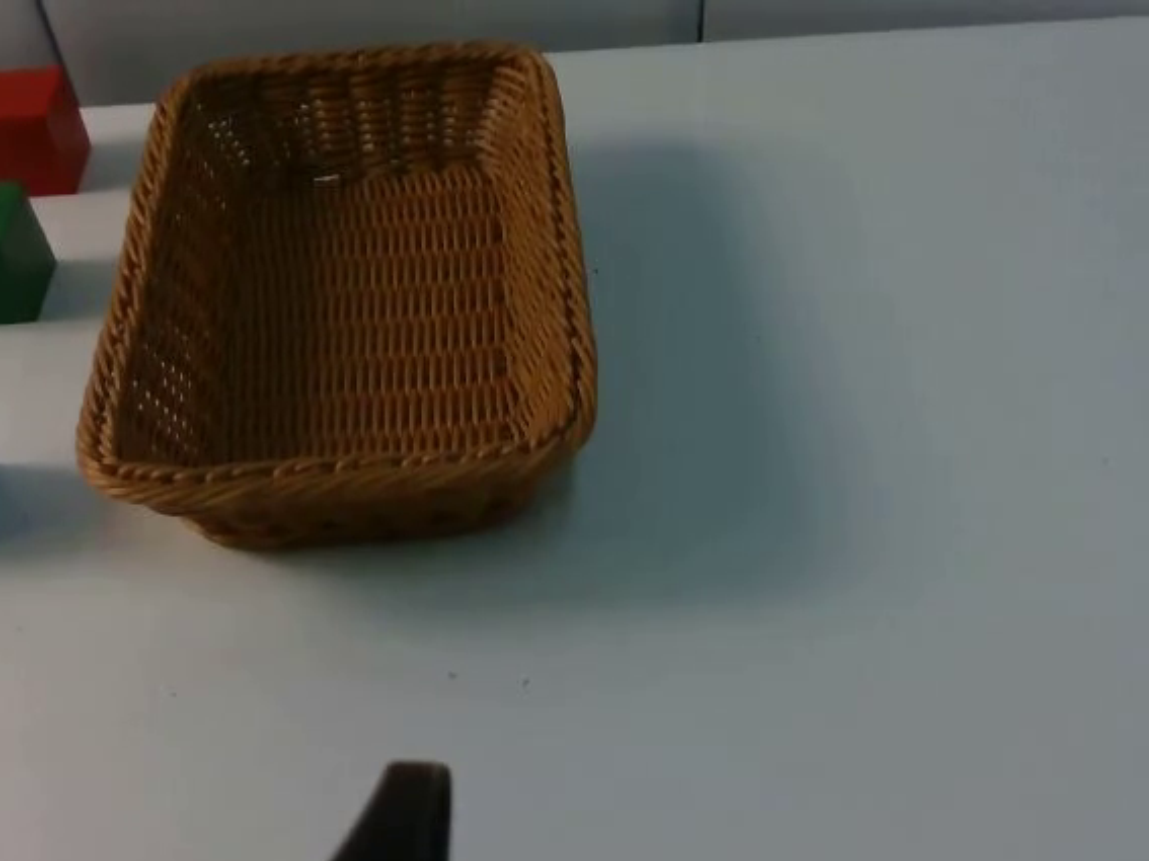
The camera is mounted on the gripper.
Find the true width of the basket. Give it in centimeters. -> 20.0cm
